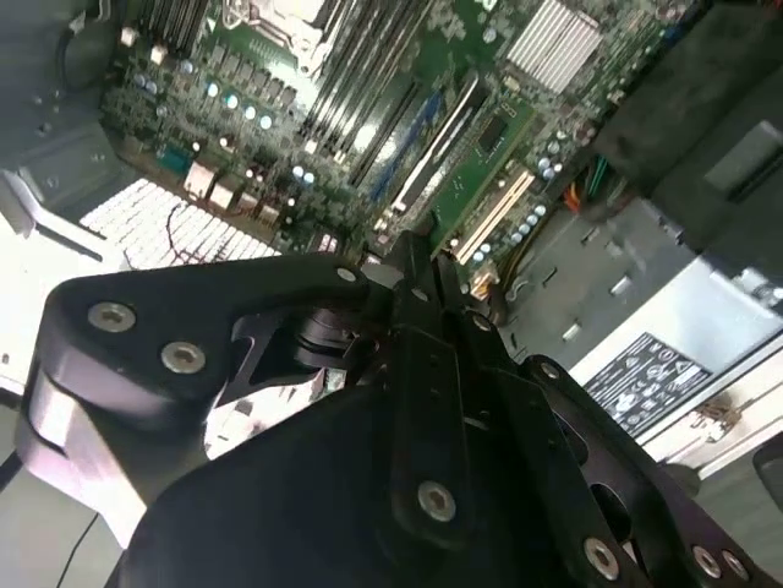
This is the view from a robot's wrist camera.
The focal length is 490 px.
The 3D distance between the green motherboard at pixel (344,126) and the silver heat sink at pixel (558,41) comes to 150 millimeters.
